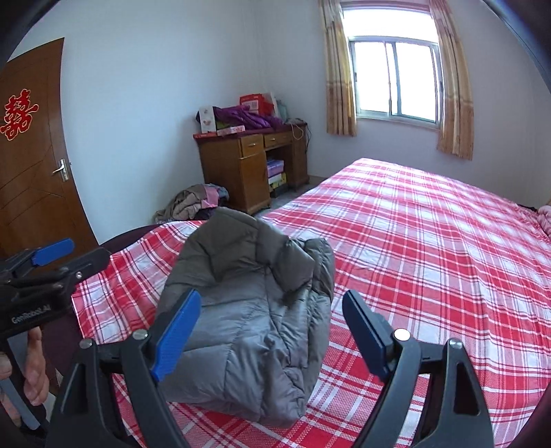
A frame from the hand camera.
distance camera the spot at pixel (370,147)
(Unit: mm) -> 1842 millimetres
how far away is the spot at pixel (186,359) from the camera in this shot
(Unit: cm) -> 17.5 centimetres
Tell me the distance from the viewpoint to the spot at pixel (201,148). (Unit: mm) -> 1703 millimetres
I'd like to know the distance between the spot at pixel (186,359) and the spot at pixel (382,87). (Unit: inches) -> 95.3 inches
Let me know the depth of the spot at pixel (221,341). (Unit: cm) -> 19.2 centimetres
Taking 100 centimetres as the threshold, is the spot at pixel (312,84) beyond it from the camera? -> yes
